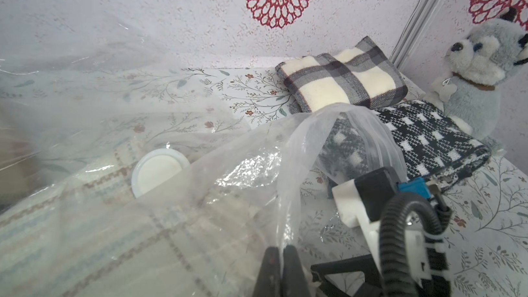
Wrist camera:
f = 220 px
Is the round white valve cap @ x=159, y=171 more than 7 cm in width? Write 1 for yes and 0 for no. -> 0
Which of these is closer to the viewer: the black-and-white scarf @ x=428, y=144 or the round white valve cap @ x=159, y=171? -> the round white valve cap
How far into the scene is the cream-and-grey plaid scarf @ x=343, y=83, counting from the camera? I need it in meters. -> 0.438 m
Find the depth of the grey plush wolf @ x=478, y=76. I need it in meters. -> 0.394 m
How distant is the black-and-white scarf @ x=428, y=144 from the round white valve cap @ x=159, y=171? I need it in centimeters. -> 39.8 cm
